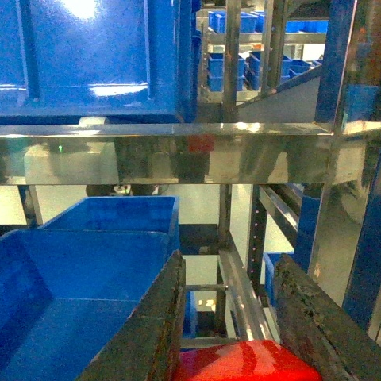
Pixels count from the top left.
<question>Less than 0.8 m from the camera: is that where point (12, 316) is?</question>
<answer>yes</answer>
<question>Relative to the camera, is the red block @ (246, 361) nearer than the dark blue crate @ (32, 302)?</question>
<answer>yes</answer>
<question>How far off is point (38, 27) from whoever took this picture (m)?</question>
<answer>0.261 m</answer>
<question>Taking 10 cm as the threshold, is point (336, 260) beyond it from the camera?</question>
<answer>yes</answer>
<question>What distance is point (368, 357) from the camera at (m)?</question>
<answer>0.061 m</answer>
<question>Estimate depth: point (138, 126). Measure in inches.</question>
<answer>9.7 in</answer>
